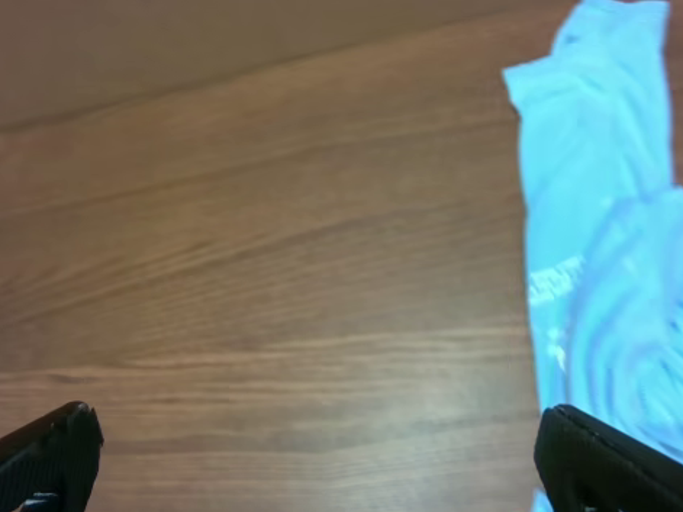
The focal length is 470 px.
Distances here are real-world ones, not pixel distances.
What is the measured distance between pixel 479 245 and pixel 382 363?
134 millimetres

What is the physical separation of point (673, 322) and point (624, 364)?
7.7 centimetres

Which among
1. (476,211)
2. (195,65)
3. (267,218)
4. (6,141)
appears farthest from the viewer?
(6,141)

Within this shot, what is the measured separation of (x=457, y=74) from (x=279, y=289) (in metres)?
0.307

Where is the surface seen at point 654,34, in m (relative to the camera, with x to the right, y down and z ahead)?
(0.302, -0.214, 0.466)

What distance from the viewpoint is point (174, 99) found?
61.2 centimetres

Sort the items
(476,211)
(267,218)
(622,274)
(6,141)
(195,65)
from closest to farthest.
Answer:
(622,274) → (476,211) → (267,218) → (195,65) → (6,141)

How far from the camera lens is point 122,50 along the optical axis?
562mm

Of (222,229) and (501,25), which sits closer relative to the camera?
(222,229)

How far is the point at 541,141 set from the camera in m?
0.444

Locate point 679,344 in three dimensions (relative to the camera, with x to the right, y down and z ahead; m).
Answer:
(0.238, 0.062, 0.341)

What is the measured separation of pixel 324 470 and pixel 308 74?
0.444 meters

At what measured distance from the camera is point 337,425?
36.8 cm

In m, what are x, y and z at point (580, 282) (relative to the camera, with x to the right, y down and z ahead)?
(0.180, 0.020, 0.364)

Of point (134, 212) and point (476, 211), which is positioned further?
point (134, 212)

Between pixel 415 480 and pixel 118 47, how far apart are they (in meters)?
0.572

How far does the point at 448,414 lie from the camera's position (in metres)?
0.355

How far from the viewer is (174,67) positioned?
0.591 metres

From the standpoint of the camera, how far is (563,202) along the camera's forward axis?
404 mm

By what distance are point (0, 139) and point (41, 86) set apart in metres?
0.127

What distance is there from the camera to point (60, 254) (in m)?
0.520

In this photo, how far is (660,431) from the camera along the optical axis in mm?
310

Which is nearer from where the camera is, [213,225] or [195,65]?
[213,225]
